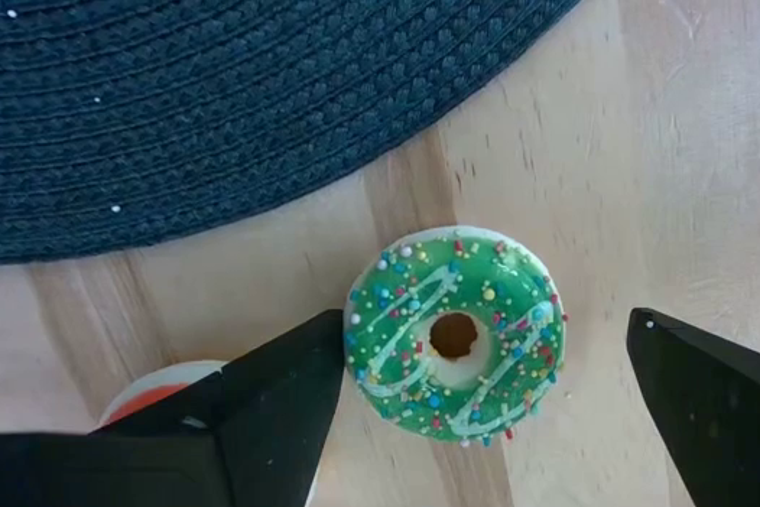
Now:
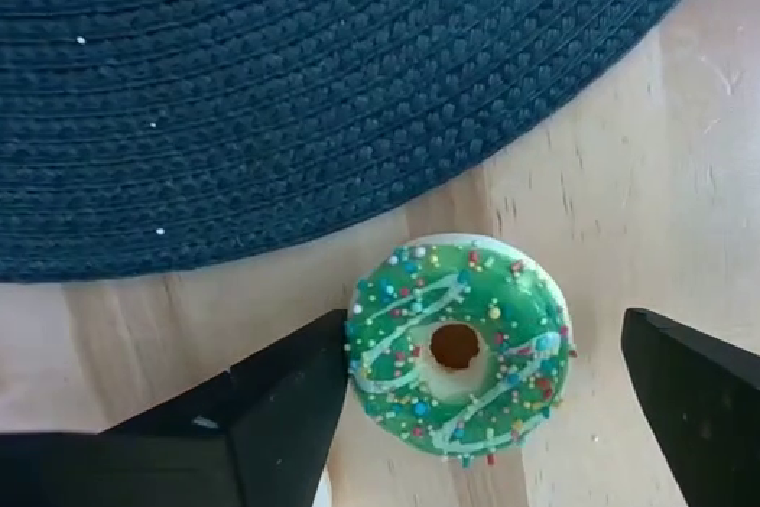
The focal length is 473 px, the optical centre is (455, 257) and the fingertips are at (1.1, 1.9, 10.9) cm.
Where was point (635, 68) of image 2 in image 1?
[590, 13]
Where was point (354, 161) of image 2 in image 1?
[305, 127]
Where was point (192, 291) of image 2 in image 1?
[155, 267]
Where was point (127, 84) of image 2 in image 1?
[66, 58]
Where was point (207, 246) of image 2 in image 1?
[165, 221]
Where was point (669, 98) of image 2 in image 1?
[629, 44]
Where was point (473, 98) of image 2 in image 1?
[422, 56]
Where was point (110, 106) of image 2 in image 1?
[51, 82]
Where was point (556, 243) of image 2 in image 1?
[520, 203]
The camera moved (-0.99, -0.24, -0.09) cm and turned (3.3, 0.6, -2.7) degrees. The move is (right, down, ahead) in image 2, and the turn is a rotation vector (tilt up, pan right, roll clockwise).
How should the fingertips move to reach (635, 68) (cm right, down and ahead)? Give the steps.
Match in image 1: (590, 13)
Lens distortion: small
Corrected for the turn = (590, 13) rotated by (-3.3, -0.6, 2.7) degrees = (591, 53)
Shift in x = 591 − 635 = -44 px
Pixels from centre = 591 − 455 = 136 px
Depth = (focal length × move right − pixels from centre × move ahead) ÷ shift = (473 × (-0.99) − 136 × (-0.09)) ÷ (-44) = (-468.27 − (-12.24)) ÷ (-44) = -456.03 ÷ (-44) = 10.4 cm
Right of the camera = (x − centre x) × depth ÷ focal length = (635 − 455) × 10.4 ÷ 473 = 4.0 cm
Down from the camera = (y − centre y) × depth ÷ focal length = (68 − 257) × 10.4 ÷ 473 = -4.2 cm
From the fingertips = (right, down, depth) − fingertips = (4.0, -4.2, 10.4) − (1.1, 1.9, 10.9) = (2.9, -6.1, -0.5) cm
Is that point where the fingertips would close? no
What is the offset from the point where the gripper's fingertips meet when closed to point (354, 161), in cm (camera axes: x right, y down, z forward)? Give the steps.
Match in image 1: (305, 127)
Lens distortion: small
Corrected for the turn = (305, 127) rotated by (-3.3, -0.6, 2.7) degrees = (307, 149)
Shift in x = 307 − 354 = -47 px
Pixels from centre = 307 − 455 = -148 px
Depth = (focal length × move right − pixels from centre × move ahead) ÷ shift = (473 × (-0.99) − (-148) × (-0.09)) ÷ (-47) = (-468.27 − 13.32) ÷ (-47) = -481.59 ÷ (-47) = 10.2 cm
Right of the camera = (x − centre x) × depth ÷ focal length = (354 − 455) × 10.2 ÷ 473 = -2.2 cm
Down from the camera = (y − centre y) × depth ÷ focal length = (161 − 257) × 10.2 ÷ 473 = -2.1 cm
From the fingertips = (right, down, depth) − fingertips = (-2.2, -2.1, 10.2) − (1.1, 1.9, 10.9) = (-3.3, -4.0, -0.7) cm
Is that point where the fingertips would close? no
